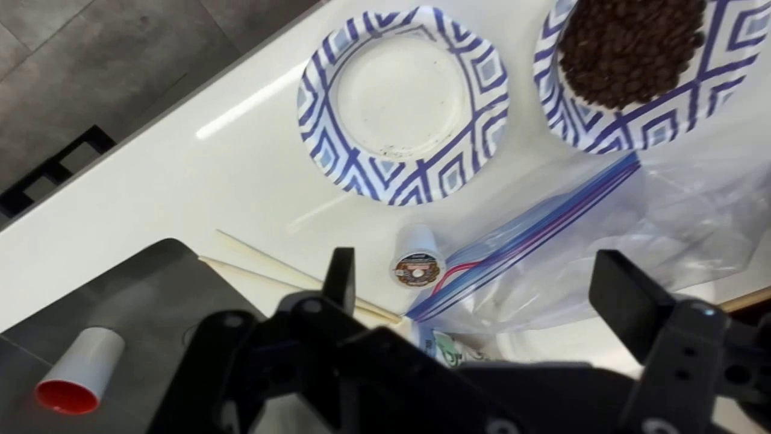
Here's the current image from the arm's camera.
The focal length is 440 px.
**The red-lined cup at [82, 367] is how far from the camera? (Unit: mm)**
691 mm.

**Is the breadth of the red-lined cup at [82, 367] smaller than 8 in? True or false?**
True.

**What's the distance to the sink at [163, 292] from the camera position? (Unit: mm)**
711 mm.

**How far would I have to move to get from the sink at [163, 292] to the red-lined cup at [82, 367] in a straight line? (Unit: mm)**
165 mm.

